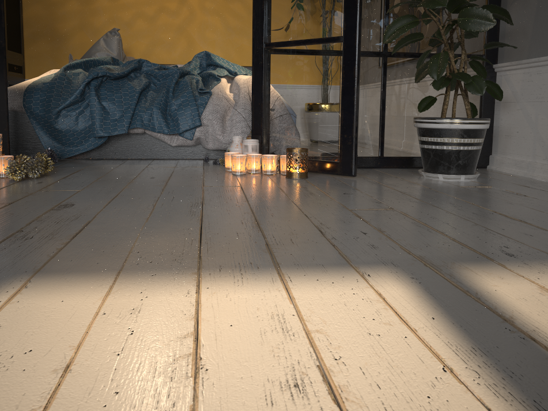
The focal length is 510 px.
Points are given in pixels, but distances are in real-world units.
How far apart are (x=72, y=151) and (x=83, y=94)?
0.35 metres

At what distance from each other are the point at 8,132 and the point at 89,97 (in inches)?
22.1

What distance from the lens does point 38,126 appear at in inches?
119

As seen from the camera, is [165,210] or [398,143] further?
[398,143]

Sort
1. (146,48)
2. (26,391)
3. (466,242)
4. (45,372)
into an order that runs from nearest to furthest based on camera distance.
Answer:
(26,391), (45,372), (466,242), (146,48)

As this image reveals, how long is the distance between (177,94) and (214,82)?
27cm

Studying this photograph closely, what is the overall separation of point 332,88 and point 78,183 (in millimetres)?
1238

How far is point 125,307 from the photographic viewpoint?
84cm

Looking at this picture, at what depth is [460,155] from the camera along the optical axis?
2379 mm

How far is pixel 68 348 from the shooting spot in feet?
2.27

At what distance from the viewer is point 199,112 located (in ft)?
9.99

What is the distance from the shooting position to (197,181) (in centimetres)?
228

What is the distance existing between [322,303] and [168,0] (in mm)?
4875

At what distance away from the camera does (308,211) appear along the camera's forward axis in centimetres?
164

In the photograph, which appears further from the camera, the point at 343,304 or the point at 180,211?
the point at 180,211

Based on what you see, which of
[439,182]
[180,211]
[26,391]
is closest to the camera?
[26,391]

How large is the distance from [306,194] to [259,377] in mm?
1364

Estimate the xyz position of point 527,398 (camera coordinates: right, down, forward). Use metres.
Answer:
(0.29, 0.22, 0.59)

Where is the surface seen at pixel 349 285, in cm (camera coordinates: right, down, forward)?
(14, 15, 95)

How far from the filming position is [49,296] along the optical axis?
0.88 meters

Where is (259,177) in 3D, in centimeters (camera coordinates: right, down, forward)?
(-7, -13, 242)

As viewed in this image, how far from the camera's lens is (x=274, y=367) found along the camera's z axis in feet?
2.15

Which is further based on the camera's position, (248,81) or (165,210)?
(248,81)
